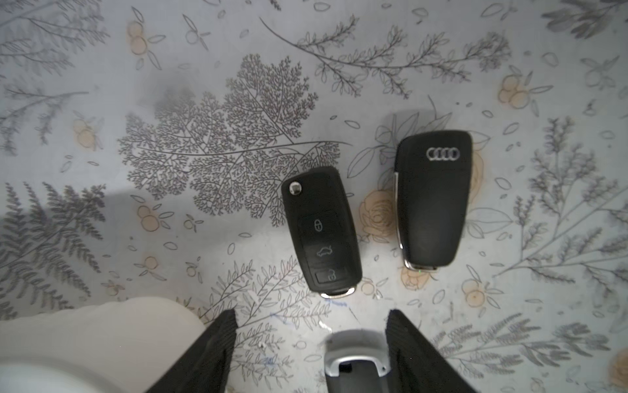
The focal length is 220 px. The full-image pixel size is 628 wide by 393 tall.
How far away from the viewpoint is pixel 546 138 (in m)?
0.12

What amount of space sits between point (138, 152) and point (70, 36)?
70 millimetres

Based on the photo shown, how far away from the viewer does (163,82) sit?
12.6cm

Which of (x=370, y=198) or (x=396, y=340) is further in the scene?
(x=370, y=198)

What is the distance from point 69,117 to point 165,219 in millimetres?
80

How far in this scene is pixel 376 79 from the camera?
0.396 feet

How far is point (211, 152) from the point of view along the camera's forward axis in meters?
0.13

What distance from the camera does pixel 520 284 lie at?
5.13 inches

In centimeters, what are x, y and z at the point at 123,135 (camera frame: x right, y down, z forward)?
(-11.2, -3.4, 13.1)

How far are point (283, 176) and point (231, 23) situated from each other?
83mm

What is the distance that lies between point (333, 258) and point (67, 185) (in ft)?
0.56

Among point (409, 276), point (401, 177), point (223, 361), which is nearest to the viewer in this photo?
point (223, 361)

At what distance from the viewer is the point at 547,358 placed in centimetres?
13.5

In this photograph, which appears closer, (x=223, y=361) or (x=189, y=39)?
(x=223, y=361)

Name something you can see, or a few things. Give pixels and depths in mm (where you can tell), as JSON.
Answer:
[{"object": "four-ring key", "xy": [433, 201]}, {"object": "three-button key", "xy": [321, 231], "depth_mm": 115}, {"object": "car key", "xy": [355, 361], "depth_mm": 129}]

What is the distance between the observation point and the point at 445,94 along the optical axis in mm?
120

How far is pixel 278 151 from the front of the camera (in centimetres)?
12.8

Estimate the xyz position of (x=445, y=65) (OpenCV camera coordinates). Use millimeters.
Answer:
(73, -66, 118)
